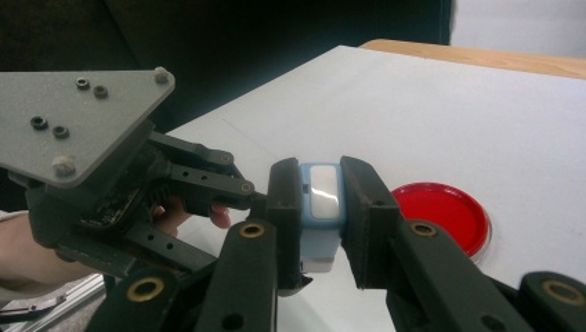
[request] Depth of point (384,277) from the viewer?
[reply] 8 centimeters, roughly.
[request] Which is at a greater distance from the camera, point (235,198) or point (299,40)?
[reply] I think point (299,40).
[request] Is the distance from the camera to point (39,238) greater than the distance to point (311,35)?
[reply] Nope
[request] Report the point-to-point distance between point (239,21) and point (311,35).
[reply] I'd say 26 centimeters.
